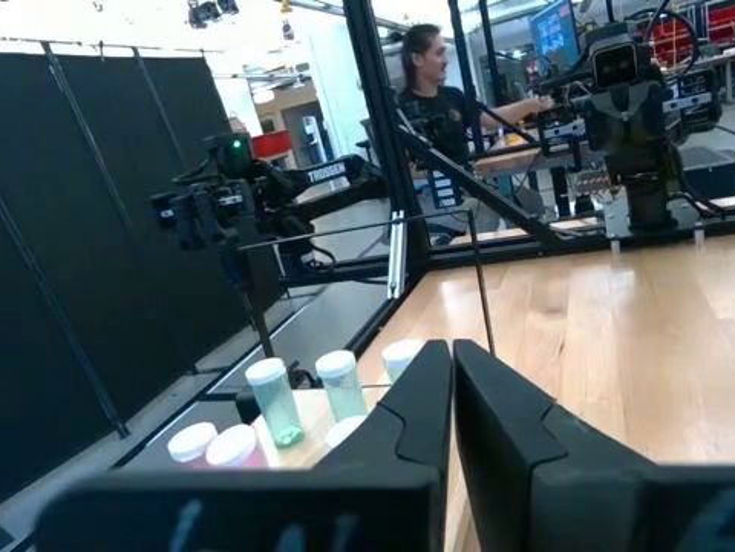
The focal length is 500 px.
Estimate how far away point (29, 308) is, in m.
2.242
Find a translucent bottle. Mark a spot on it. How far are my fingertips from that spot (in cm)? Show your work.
Where the fingertips would meet: at (460, 362), depth ≈ 10.9 cm
Translucent bottle: at (265, 374), depth ≈ 35.5 cm
Forward = object depth - fingertip depth = 35.5 - 10.9 = 24.6 cm
Right of the fingertips ≈ -11.5 cm
Down from the fingertips ≈ 5.1 cm
Distance = √(forward² + right² + down²) = √(24.6² + (-11.5)² + 5.1²) = 27.6 cm
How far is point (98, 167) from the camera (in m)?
2.675
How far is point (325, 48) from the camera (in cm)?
406.7
